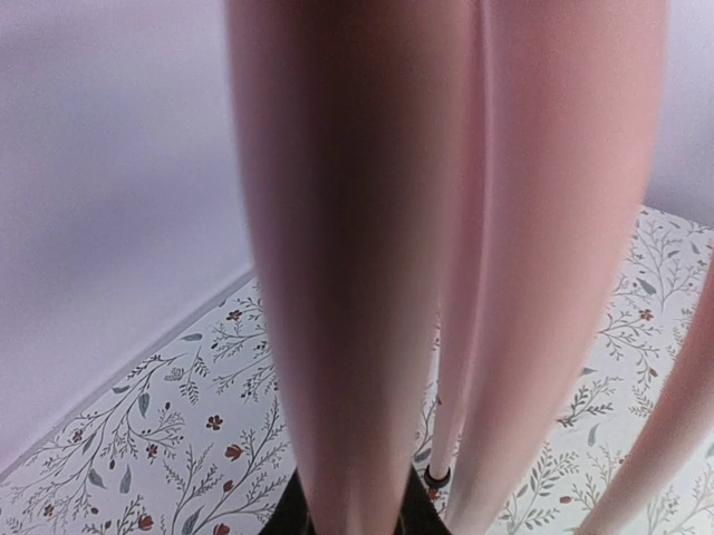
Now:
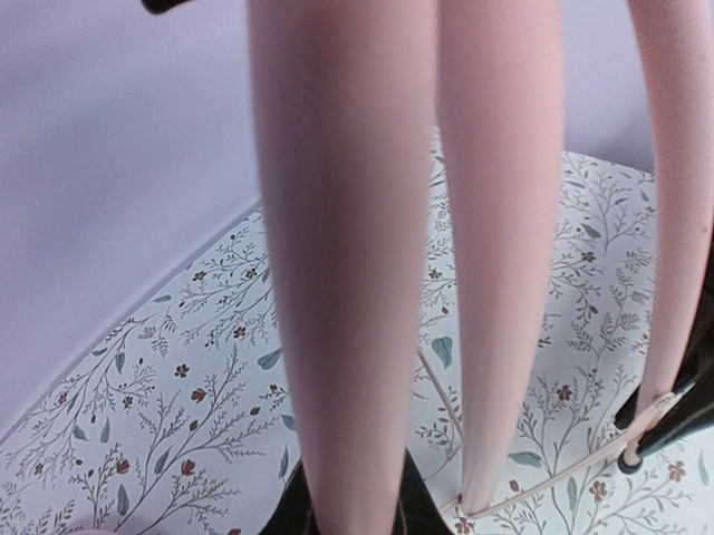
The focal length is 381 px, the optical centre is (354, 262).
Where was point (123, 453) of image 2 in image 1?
[146, 507]
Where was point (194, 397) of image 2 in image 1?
[229, 454]
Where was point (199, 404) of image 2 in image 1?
[234, 462]
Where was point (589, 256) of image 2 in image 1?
[647, 314]
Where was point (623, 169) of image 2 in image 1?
[672, 219]
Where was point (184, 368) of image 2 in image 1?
[217, 419]
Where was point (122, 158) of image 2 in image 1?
[156, 182]
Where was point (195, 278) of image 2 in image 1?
[230, 317]
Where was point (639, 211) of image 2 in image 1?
[691, 264]
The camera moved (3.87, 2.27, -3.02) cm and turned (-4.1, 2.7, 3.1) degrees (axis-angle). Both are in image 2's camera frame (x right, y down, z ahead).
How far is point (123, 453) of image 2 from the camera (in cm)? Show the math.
Match in image 1: (146, 507)
Lens distortion: too large to triangulate
Depth ≈ 28.6 cm
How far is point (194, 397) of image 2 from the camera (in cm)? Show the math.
Match in image 1: (229, 454)
Lens distortion: too large to triangulate
Depth ≈ 32.7 cm
